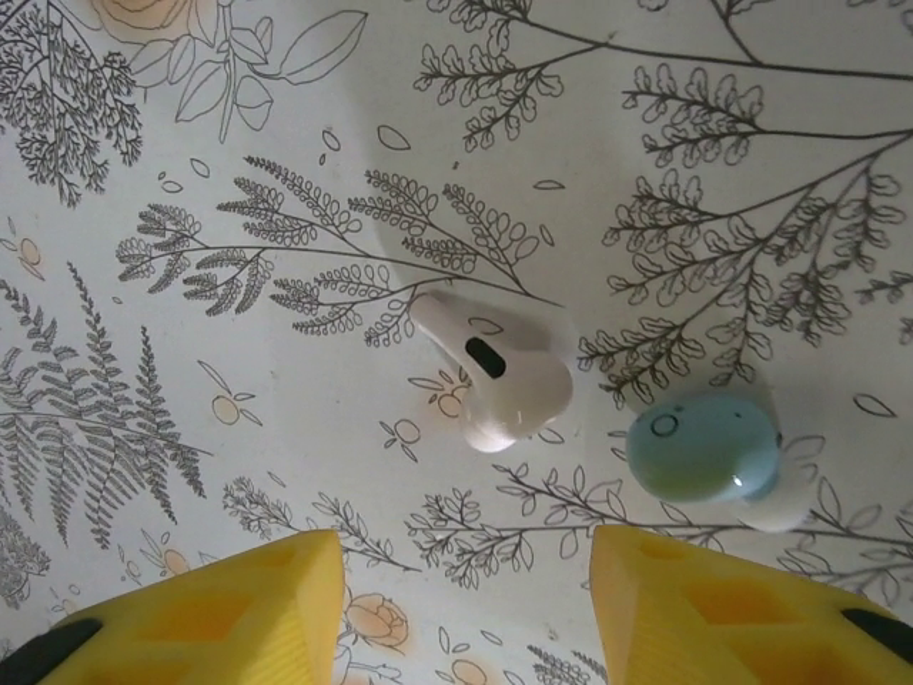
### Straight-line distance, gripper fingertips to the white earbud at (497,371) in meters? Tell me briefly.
Around 0.031 m, I'd say.

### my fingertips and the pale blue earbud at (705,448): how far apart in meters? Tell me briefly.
It's 0.042 m.

